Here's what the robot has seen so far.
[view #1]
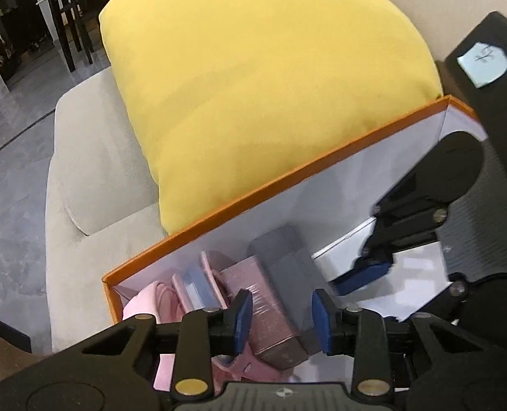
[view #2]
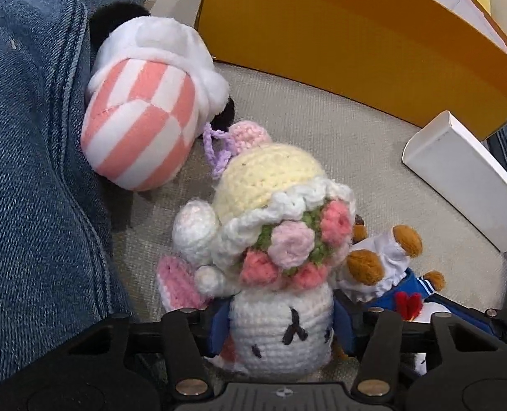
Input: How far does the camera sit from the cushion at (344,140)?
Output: 219 mm
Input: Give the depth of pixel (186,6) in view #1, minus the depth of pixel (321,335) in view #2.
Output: 197 mm
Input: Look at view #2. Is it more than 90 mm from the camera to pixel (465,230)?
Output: yep
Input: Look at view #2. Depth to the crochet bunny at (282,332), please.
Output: 102 mm
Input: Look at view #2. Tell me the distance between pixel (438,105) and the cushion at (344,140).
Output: 102 mm
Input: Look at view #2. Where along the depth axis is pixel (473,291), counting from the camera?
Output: 194 mm
